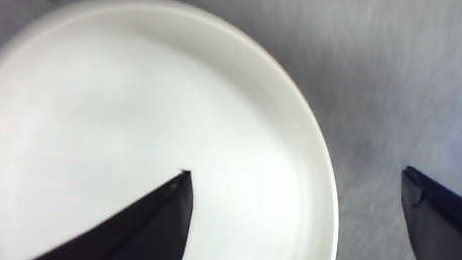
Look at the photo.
L/R offset to the plate seen at (122, 90) from the tips?
9.8 centimeters to the left

In gripper-forward terms, how far away is the plate seen at (122, 90) from the tips?
around 12.7 centimeters

